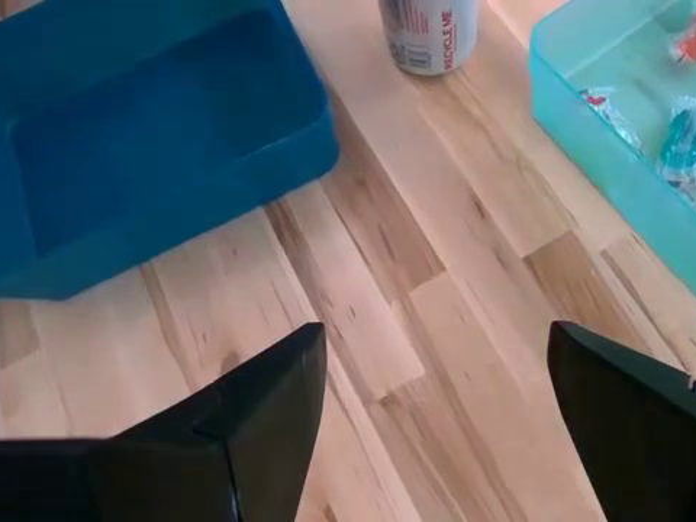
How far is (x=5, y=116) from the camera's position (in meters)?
0.403

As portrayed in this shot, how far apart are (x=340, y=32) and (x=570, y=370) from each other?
349 millimetres

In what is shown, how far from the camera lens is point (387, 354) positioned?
29.5cm

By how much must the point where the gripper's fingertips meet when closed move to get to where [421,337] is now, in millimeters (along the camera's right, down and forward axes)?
(24, 29, 186)

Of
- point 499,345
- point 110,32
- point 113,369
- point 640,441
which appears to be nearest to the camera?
point 640,441

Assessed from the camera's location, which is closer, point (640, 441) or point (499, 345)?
point (640, 441)

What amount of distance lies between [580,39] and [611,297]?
0.171m

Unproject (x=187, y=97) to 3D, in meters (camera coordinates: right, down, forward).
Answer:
(-0.125, -0.128, 0.384)

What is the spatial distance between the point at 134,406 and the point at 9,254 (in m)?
0.139

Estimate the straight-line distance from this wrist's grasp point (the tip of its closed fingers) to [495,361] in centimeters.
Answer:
18.9

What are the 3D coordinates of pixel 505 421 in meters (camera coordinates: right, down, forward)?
(0.093, 0.095, 0.269)

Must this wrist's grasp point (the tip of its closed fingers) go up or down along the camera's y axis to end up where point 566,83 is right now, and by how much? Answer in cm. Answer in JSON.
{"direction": "up", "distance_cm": 11.7}

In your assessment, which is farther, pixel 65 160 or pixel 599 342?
pixel 65 160

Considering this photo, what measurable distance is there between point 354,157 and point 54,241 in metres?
0.233

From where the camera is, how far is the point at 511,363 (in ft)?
0.907

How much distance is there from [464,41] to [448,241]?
0.449ft

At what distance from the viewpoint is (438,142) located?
326mm

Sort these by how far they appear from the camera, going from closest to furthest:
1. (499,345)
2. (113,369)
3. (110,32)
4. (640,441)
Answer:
1. (640,441)
2. (499,345)
3. (113,369)
4. (110,32)

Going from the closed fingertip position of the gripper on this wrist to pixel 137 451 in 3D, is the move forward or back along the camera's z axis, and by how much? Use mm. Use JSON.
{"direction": "back", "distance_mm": 63}

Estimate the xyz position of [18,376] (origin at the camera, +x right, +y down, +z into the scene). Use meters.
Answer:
(-0.227, 0.080, 0.349)

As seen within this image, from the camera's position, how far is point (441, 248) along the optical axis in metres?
0.305

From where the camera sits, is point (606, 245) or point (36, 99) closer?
point (606, 245)

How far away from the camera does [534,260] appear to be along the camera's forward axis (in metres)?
0.289

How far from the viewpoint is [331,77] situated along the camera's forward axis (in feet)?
1.183

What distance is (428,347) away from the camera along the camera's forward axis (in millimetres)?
290

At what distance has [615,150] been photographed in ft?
0.793

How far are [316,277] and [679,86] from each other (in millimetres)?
278
